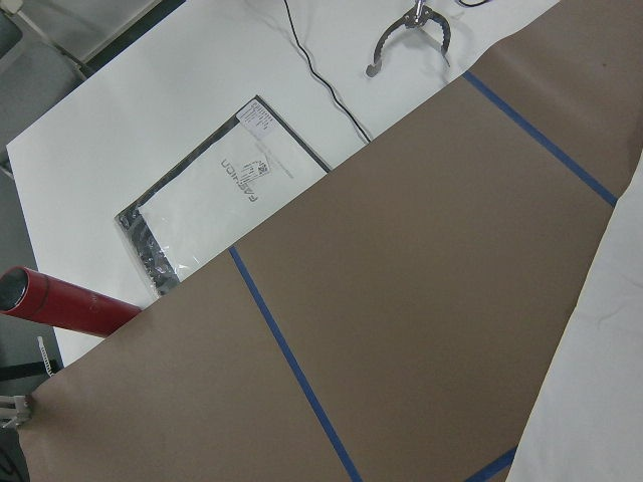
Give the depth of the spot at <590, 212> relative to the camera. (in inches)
20.4
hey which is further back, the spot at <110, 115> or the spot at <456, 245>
spot at <110, 115>
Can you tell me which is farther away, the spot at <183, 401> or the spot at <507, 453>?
spot at <183, 401>
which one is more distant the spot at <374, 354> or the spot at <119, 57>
spot at <119, 57>
